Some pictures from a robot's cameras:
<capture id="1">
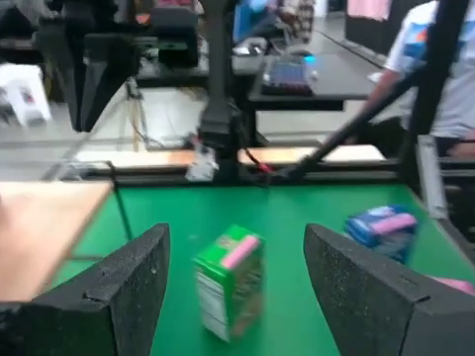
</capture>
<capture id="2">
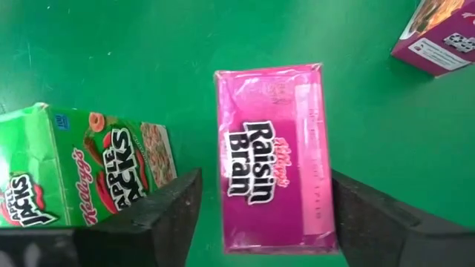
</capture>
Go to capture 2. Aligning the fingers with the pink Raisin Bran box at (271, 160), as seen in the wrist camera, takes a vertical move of 0.02 metres up.
